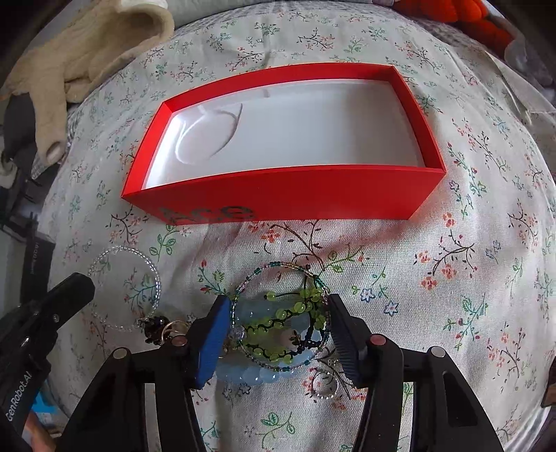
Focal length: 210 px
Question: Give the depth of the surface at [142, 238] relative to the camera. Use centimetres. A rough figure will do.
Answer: 16 centimetres

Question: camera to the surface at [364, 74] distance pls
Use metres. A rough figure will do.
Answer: 0.10 metres

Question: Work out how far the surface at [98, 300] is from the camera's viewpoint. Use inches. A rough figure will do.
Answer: 6 inches

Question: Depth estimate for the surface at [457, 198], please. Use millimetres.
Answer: 110 millimetres

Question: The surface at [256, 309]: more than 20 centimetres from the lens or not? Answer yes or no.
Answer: No

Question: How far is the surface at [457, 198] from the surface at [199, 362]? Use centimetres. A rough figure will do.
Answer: 18 centimetres

